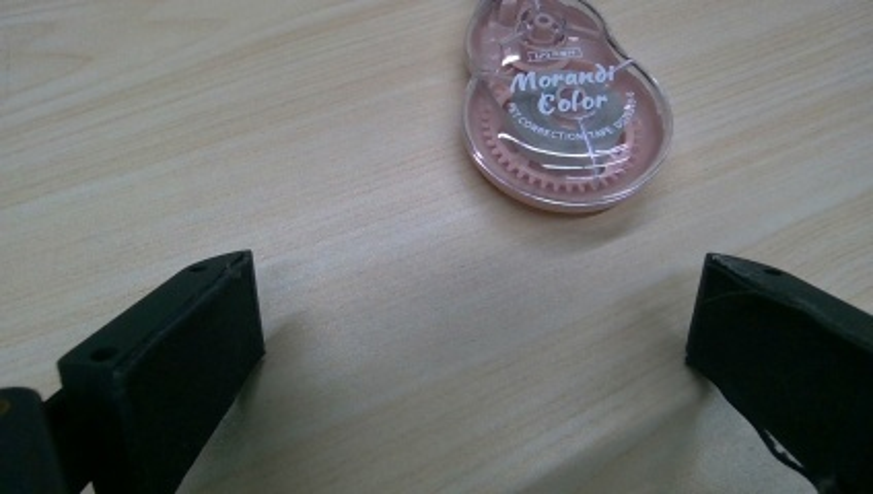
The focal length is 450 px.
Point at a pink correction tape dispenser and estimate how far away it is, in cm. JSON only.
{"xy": [569, 120], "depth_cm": 10.3}
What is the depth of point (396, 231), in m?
0.109
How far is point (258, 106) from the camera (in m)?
0.127
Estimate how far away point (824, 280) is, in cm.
10.4
